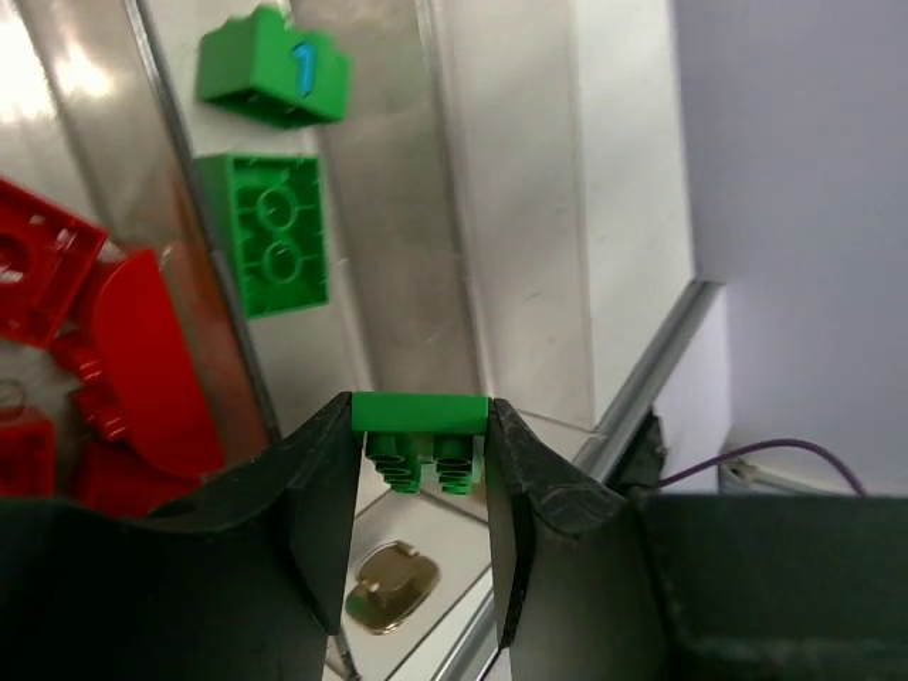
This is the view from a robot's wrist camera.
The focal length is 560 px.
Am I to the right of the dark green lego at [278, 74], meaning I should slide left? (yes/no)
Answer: Yes
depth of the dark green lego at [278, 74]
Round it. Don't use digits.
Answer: Fifteen centimetres
